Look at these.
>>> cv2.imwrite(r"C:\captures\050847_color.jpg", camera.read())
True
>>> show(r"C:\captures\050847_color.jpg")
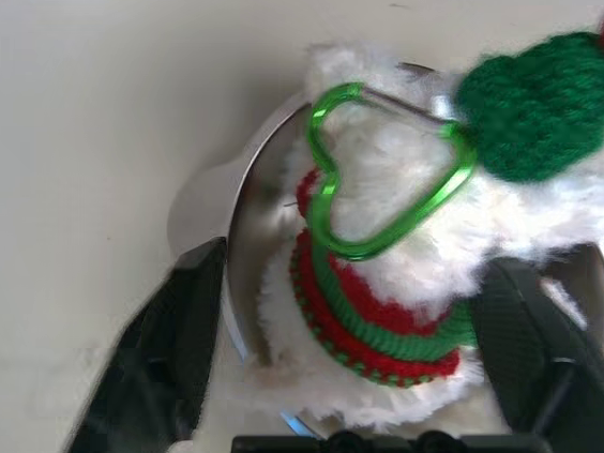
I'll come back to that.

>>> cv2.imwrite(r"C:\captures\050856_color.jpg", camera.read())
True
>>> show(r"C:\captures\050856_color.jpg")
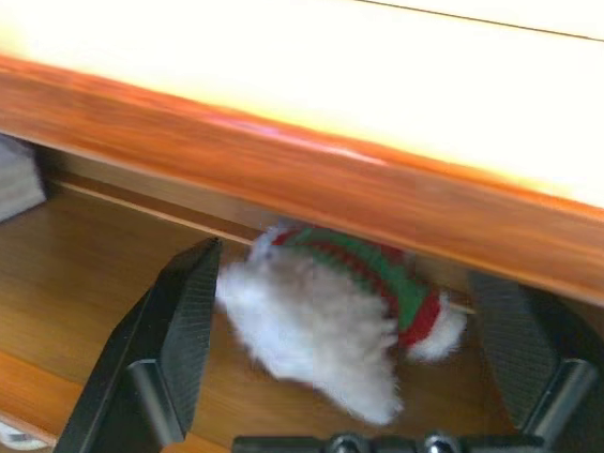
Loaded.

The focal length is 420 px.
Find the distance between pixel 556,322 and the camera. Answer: 7.7 centimeters
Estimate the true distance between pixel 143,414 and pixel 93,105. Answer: 5.5 centimeters
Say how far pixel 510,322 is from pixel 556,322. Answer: 0.9 centimeters
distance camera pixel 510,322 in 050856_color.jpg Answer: 8.5 centimeters
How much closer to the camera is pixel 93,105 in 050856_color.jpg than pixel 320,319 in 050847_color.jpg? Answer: 5.0 centimeters
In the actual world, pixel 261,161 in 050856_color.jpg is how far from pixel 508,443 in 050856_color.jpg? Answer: 5.7 centimeters
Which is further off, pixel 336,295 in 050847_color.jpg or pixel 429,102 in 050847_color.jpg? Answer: pixel 336,295 in 050847_color.jpg
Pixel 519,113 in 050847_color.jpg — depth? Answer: 8.4 centimeters
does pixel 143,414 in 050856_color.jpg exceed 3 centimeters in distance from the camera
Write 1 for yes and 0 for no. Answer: 1
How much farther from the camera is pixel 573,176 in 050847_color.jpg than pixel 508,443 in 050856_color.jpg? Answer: 3.4 centimeters
